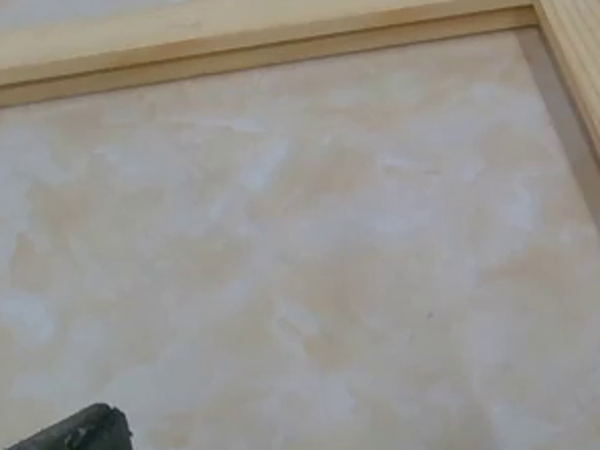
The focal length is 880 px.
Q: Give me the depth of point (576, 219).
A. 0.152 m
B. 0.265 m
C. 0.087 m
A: B.
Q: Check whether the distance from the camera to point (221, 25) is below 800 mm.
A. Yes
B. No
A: A.
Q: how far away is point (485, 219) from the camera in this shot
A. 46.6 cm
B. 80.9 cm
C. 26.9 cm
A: C.
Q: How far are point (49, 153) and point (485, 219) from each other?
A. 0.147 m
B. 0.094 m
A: A.
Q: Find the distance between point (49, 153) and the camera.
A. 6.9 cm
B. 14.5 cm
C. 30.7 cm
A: C.
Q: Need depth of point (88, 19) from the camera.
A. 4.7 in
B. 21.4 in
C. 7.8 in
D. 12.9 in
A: D.
